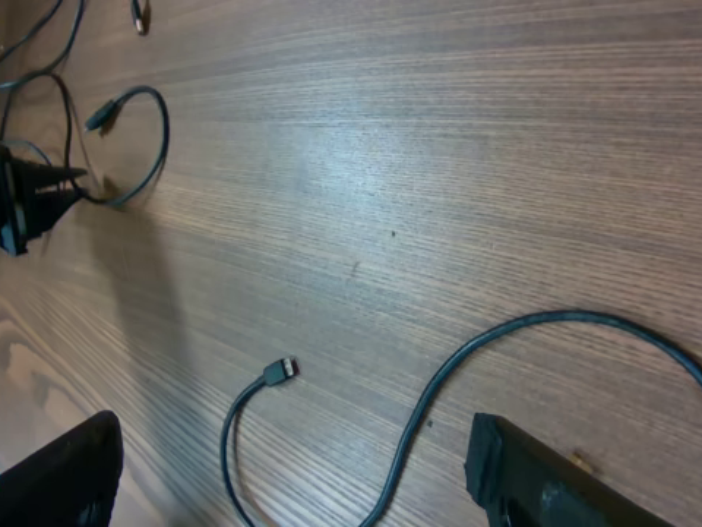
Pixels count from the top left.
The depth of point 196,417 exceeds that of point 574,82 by 13.9 centimeters.
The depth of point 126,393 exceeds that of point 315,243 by 11.4 centimeters.
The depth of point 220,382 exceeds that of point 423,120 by 8.2 centimeters.
